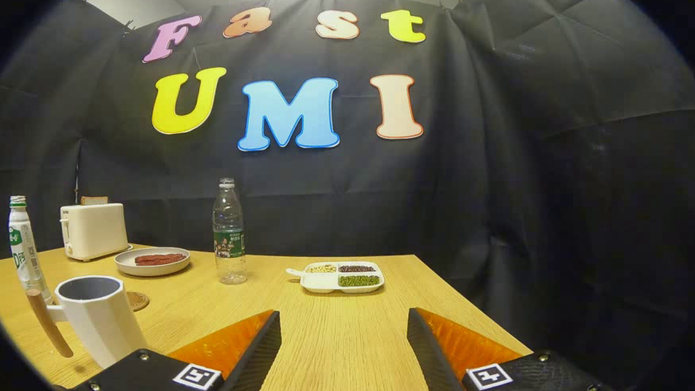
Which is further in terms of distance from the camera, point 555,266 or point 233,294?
point 555,266

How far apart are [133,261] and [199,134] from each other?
55.2cm

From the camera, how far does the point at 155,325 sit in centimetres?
22.9

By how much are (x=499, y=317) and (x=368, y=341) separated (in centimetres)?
65.0

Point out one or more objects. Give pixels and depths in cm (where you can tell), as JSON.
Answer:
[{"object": "clear bottle", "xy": [229, 232]}, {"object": "shallow plate", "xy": [153, 261]}, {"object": "white toaster", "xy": [93, 231]}, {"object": "white faceted cup", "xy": [100, 316]}, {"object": "round coaster", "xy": [137, 302]}, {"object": "black cloth wall", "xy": [551, 191], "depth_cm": 53.5}]

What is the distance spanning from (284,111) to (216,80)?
1.114ft

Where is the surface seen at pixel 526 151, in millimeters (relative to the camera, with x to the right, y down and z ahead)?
(503, -152, 606)

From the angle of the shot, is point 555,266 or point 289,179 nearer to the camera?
point 555,266

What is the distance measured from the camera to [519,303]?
605mm

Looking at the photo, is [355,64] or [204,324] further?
[355,64]

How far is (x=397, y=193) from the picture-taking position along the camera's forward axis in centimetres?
81.8

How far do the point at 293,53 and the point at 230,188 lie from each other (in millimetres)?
691

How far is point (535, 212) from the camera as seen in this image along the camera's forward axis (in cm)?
59.2

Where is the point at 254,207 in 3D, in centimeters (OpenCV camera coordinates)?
(-30.0, 4.3, 80.9)

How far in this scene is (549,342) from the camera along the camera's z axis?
0.453 metres

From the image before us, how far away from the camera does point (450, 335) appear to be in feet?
0.345

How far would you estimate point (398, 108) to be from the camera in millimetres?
820

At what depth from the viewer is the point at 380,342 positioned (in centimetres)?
25.1
